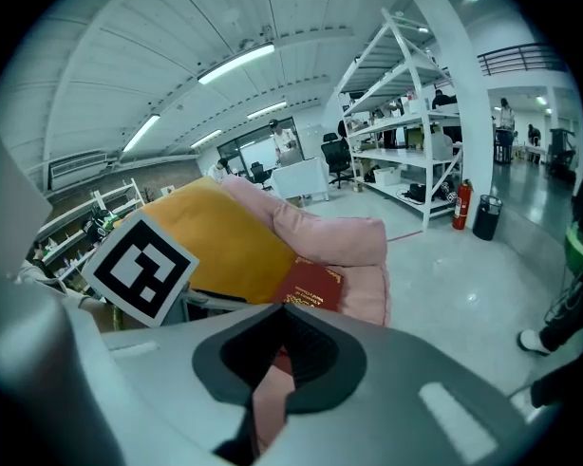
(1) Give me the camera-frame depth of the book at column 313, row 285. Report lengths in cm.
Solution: ~39.2 cm
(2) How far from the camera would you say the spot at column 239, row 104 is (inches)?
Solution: ~118.1 in
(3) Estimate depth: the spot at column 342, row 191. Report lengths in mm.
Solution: ~2653 mm
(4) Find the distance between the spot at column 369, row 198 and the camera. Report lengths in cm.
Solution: ~200.0 cm
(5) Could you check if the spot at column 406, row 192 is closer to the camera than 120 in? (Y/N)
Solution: Y
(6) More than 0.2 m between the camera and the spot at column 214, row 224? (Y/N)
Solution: Y
